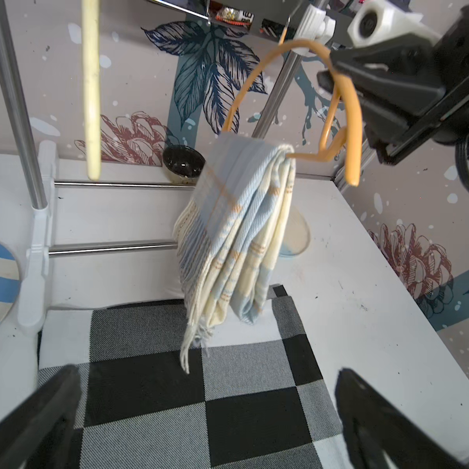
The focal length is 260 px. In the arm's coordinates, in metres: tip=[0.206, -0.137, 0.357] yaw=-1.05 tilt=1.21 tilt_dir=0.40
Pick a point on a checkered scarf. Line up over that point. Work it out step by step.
Checkered scarf: at (229, 228)
Going straight down, the gripper lands at: (130, 448)
Offset right in the image ≈ 0.047 m
Offset up in the image ≈ 0.155 m
Image right, in the arm's axes = (cos(yaw), sin(yaw)) = (cos(-1.05), sin(-1.05)) = (0.498, -0.867)
Image up, in the arm's axes = (-sin(yaw), cos(yaw)) = (0.867, 0.498)
Move = offset right × image right + offset up × image up = 0.047 × (0.498, -0.867) + 0.155 × (0.867, 0.498) = (0.158, 0.036) m
New position = tip + move = (0.206, -0.137) + (0.158, 0.036) = (0.364, -0.101) m
Length of the move = √(0.158² + 0.036²) = 0.162 m
Already lined up (within 0.02 m)? 0.162 ≥ 0.02, so no
